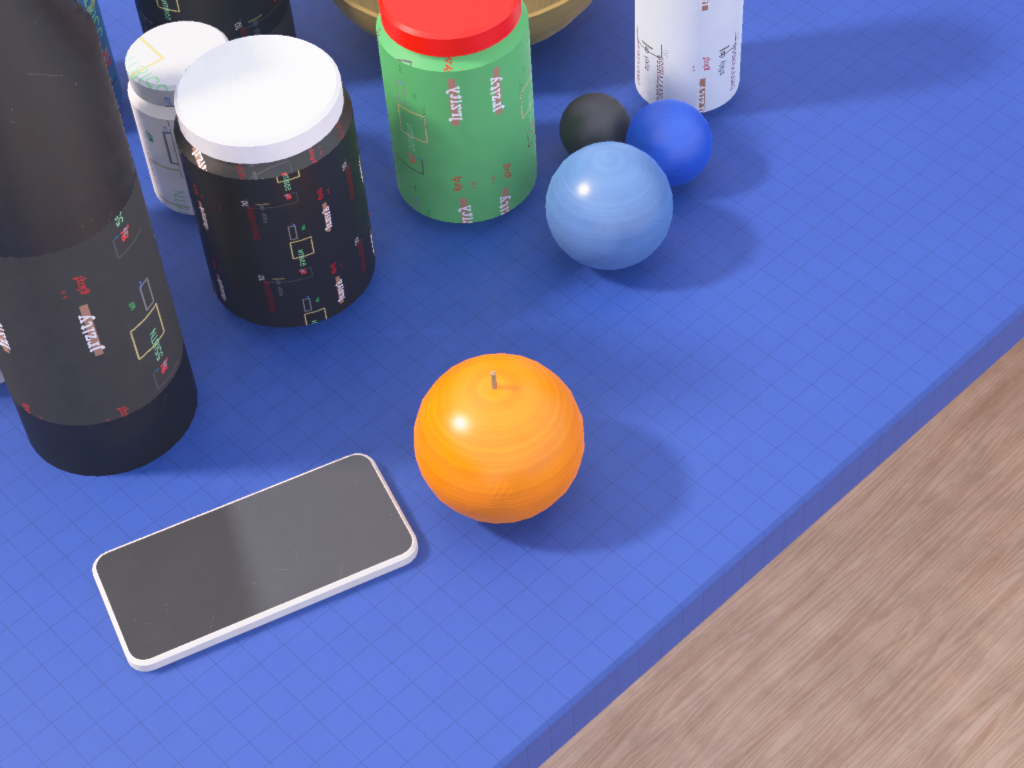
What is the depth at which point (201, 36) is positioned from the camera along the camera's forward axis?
99.3cm

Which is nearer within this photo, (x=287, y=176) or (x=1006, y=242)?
(x=287, y=176)

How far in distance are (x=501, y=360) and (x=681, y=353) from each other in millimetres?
128

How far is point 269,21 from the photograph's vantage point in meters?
1.075

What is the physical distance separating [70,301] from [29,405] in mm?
86

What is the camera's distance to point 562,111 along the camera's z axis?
3.553 ft

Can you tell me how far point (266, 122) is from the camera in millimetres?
892

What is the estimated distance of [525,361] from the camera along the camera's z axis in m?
0.872

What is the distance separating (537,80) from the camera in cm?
110.1

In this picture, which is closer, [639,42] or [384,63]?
[384,63]

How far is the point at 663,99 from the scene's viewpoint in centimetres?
106.4

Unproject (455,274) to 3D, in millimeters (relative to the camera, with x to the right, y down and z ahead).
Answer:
(-30, -58, 1004)

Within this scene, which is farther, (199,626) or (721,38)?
(721,38)

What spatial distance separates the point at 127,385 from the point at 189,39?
0.211 metres

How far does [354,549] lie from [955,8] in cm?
51.5

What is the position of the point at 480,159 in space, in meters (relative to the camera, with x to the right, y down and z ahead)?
(-0.017, -0.118, 0.986)

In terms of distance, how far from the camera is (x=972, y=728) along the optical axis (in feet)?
5.944
